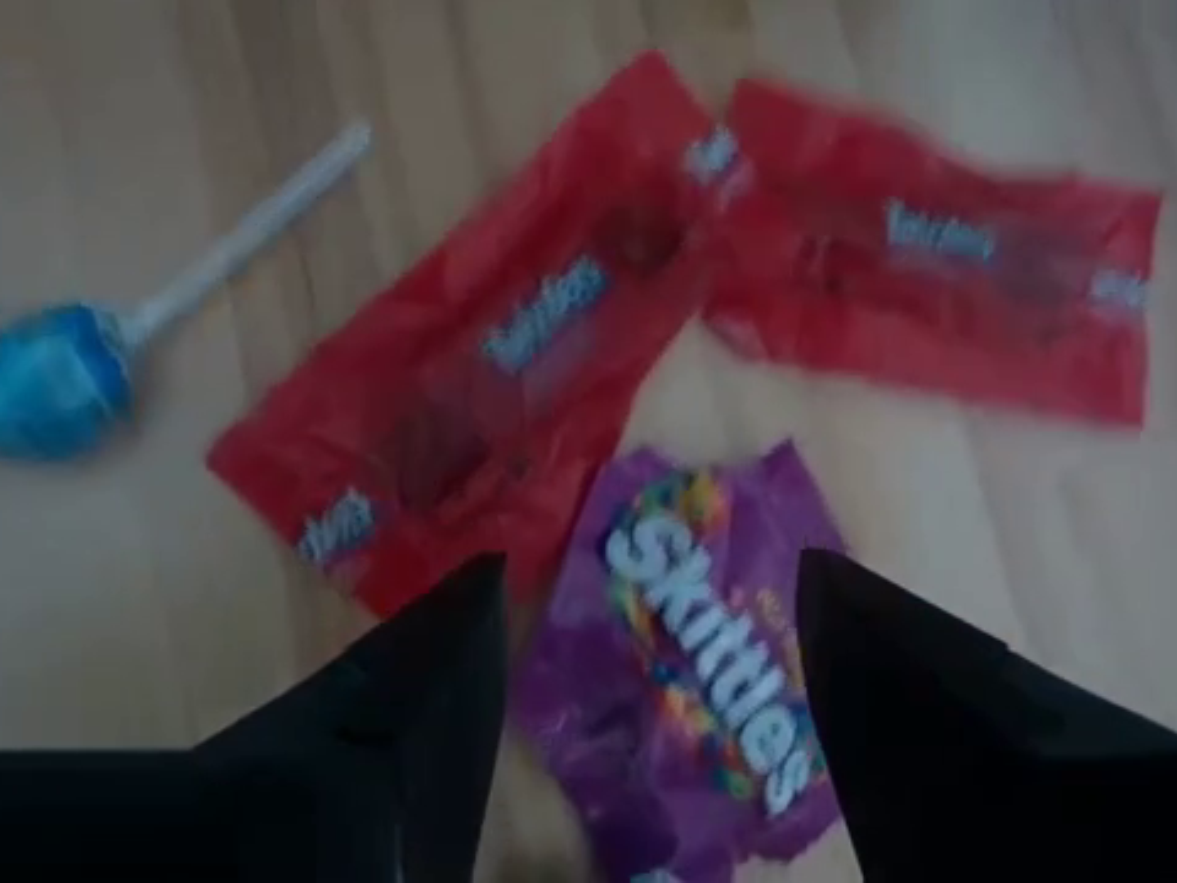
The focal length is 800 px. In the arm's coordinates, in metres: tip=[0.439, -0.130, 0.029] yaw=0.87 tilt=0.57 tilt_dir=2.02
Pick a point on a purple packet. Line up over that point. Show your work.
Purple packet: at (658, 702)
Spot straight below the gripper: (577, 581)
Error right in the image ≈ 0.014 m
Error up in the image ≈ -0.021 m
Image right, in the arm's axes = (cos(yaw), sin(yaw)) = (cos(0.87), sin(0.87)) = (0.645, 0.764)
Image up, in the arm's axes = (-sin(yaw), cos(yaw)) = (-0.764, 0.645)
Move = error right × image right + error up × image up = 0.014 × (0.645, 0.764) + (-0.021) × (-0.764, 0.645) = (0.025, -0.003) m
Target = tip + move = (0.439, -0.130) + (0.025, -0.003) = (0.464, -0.133) m
Length of the move = √(0.025² + (-0.003)²) = 0.025 m
Lined up before the move (within 0.02 m)? 0.025 ≥ 0.02, so no
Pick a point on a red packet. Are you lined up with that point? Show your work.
Red packet: at (940, 278)
Spot straight below the gripper: (577, 581)
Error right in the image ≈ 0.081 m
Error up in the image ≈ 0.063 m
Image right, in the arm's axes = (cos(yaw), sin(yaw)) = (cos(0.87), sin(0.87)) = (0.645, 0.764)
Image up, in the arm's axes = (-sin(yaw), cos(yaw)) = (-0.764, 0.645)
Move = error right × image right + error up × image up = 0.081 × (0.645, 0.764) + 0.063 × (-0.764, 0.645) = (0.004, 0.103) m
Target = tip + move = (0.439, -0.130) + (0.004, 0.103) = (0.443, -0.027) m
Length of the move = √(0.004² + 0.103²) = 0.103 m
Lined up (within 0.02 m)? 0.103 ≥ 0.02, so no
